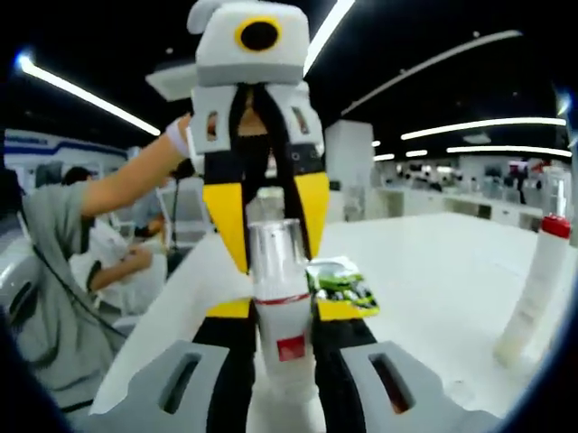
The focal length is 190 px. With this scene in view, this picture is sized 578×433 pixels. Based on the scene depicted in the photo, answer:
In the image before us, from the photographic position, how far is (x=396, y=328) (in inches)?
5.77

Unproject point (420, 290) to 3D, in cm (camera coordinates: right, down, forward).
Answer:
(18.5, 10.2, 20.3)

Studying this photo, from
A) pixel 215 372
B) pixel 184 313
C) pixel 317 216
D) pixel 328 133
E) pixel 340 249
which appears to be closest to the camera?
pixel 215 372

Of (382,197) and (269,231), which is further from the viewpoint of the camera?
(382,197)

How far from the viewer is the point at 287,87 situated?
0.122m

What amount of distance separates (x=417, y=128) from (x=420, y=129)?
0.080 m

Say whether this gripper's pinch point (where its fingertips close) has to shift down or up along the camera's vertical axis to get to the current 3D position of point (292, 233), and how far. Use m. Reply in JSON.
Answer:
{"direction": "up", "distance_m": 0.047}

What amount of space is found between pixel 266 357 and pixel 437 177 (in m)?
5.184

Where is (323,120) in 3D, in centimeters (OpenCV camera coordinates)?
(101.9, -260.6, 470.0)

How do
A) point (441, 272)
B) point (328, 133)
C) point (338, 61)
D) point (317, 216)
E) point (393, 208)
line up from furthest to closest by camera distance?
1. point (328, 133)
2. point (393, 208)
3. point (338, 61)
4. point (441, 272)
5. point (317, 216)

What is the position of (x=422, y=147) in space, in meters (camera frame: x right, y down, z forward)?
(3.579, -1.808, 3.891)

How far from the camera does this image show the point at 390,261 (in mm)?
310

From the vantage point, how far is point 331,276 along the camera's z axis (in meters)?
0.271

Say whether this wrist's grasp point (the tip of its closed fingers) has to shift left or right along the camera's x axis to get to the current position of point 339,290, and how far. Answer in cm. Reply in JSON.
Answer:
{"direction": "right", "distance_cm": 5.9}

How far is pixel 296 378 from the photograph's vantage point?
0.082 metres

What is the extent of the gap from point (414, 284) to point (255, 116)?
29.1 centimetres

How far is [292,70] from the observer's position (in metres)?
0.108

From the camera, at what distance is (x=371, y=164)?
13.942 feet

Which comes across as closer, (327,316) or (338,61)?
(327,316)

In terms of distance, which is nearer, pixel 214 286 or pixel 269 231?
pixel 269 231

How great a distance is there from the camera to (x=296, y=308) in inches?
3.46

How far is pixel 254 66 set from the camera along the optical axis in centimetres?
9.7

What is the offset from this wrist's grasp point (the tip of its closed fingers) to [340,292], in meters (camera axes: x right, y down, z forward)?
(0.058, 0.044, 0.101)

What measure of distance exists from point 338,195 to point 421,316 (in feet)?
6.627

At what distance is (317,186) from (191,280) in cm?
27.2

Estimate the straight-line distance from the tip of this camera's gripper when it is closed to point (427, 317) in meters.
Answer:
0.158

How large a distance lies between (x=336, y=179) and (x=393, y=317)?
4.629m
